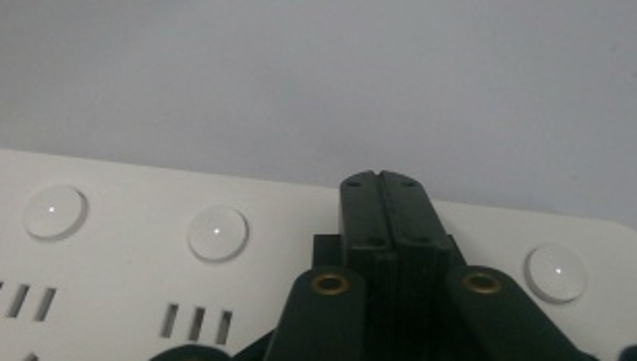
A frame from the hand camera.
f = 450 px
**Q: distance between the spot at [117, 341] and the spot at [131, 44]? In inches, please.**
Just about 4.9 inches.

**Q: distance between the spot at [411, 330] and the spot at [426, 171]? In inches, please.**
Just about 3.5 inches.

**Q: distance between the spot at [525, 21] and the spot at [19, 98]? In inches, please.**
Just about 8.1 inches.

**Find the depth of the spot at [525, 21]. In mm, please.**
Its depth is about 190 millimetres.

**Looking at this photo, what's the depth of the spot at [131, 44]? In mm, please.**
Somewhere near 183 millimetres.

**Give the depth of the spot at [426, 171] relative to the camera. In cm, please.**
I'd say 15.7 centimetres.

